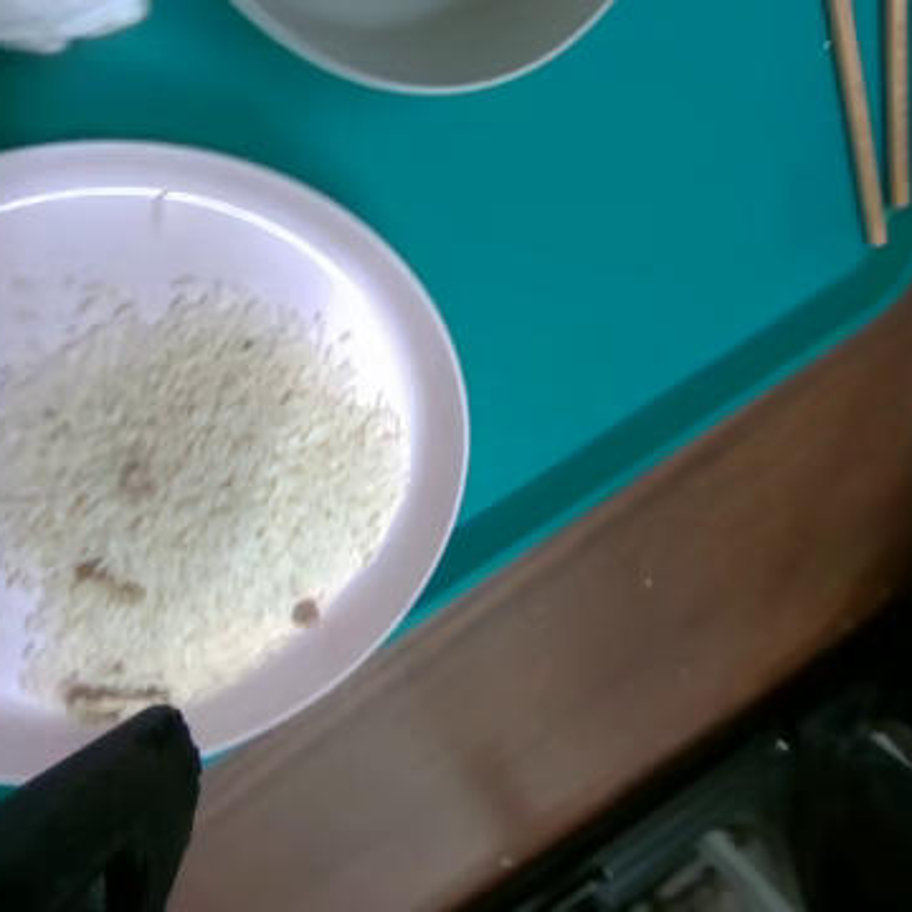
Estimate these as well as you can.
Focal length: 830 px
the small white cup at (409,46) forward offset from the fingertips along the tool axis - 14 cm
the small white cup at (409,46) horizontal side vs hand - Left
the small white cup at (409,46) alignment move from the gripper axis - Left: 2 cm, up: 7 cm
